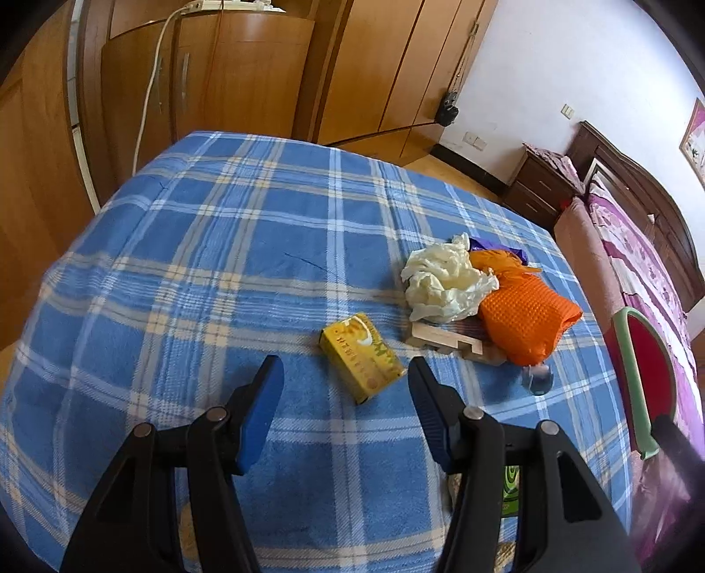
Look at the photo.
<question>If the robot was trying to centre the orange bag seen at (525, 317), did its aim overshoot to the left?</question>
<answer>Yes</answer>
<question>After flipping this image so left swaps with right, is the blue plaid cloth seen at (221, 259) on the right or left?</question>
<answer>Right</answer>
